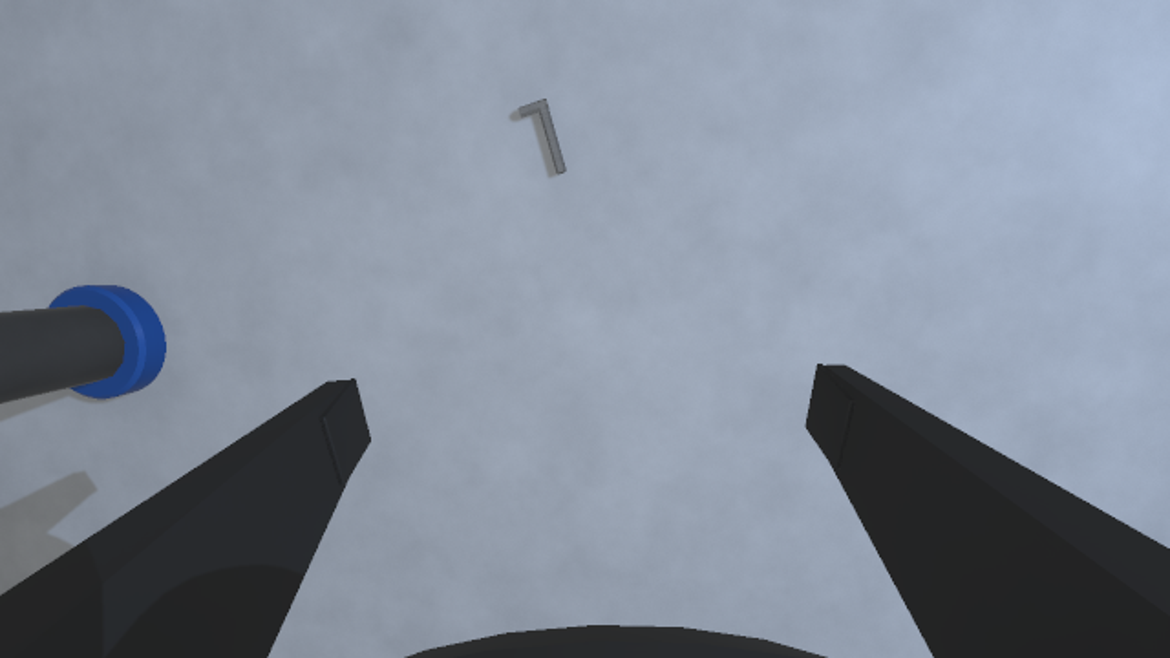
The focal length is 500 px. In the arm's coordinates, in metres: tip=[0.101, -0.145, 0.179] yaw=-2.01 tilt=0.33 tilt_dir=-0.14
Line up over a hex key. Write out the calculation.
Hex key: at (547, 128)
Spot straight below the gripper: (618, 310)
Gap right in the picture ≈ -0.047 m
Gap up in the picture ≈ 0.128 m
Picture right, in the arm's axes = (cos(yaw), sin(yaw)) = (cos(-2.01), sin(-2.01)) = (-0.425, -0.905)
Picture up, in the arm's axes = (-sin(yaw), cos(yaw)) = (0.905, -0.425)
Move = gap right × picture right + gap up × picture up = -0.047 × (-0.425, -0.905) + 0.128 × (0.905, -0.425) = (0.136, -0.012) m
New position = tip + move = (0.101, -0.145) + (0.136, -0.012) = (0.237, -0.157) m
Distance to move = √(0.136² + (-0.012)²) = 0.137 m
Lined up before moving (within 0.02 m)? 0.137 ≥ 0.02, so no
